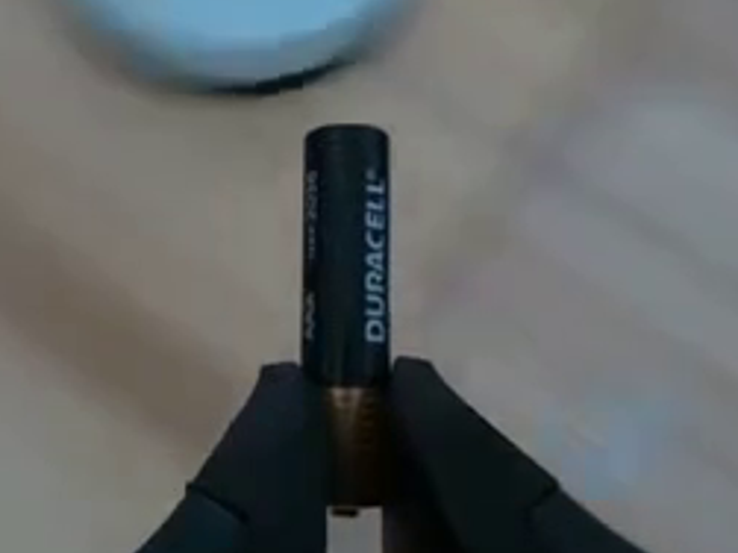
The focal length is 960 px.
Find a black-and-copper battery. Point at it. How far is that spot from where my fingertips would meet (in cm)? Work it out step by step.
Where the fingertips would meet: at (332, 398), depth: about 10.9 cm
Black-and-copper battery: at (345, 151), depth: about 10.9 cm
Ahead = object depth - fingertip depth = 10.9 - 10.9 = 0.0 cm
Right of the fingertips: about 0.2 cm
Down from the fingertips: about -2.8 cm
Distance = sqrt(ahead^2 + right^2 + down^2) = sqrt(0.0^2 + 0.2^2 + (-2.8)^2) = 2.8 cm
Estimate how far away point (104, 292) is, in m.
0.30
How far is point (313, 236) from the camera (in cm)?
10.8
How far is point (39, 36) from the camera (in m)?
0.33
